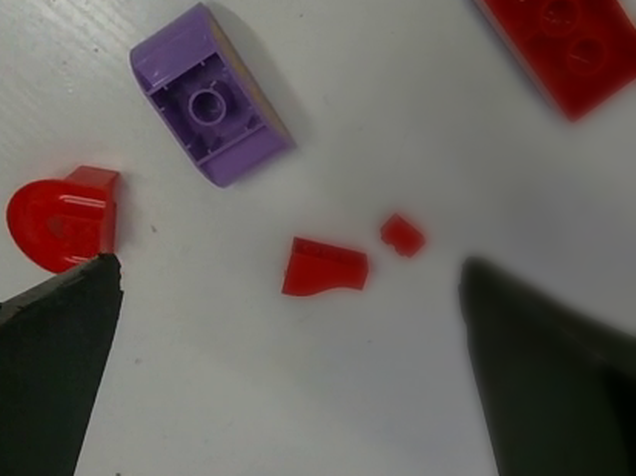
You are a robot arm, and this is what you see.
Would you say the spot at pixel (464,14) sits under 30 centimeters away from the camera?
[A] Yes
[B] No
[A]
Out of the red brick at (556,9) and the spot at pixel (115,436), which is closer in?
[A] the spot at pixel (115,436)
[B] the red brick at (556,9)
[B]
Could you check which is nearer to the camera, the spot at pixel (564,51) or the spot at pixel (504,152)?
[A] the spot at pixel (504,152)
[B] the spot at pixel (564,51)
[B]
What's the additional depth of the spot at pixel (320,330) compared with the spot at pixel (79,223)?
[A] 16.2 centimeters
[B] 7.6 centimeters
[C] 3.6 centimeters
[C]
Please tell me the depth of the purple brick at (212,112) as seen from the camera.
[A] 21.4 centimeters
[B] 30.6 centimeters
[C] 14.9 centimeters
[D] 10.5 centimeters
[A]
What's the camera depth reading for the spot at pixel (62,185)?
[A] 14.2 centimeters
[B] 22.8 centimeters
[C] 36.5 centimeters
[B]
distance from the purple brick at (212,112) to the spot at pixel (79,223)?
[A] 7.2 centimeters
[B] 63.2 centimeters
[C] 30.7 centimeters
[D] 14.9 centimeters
[A]
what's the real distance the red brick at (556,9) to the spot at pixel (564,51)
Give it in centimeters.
1.3 centimeters.
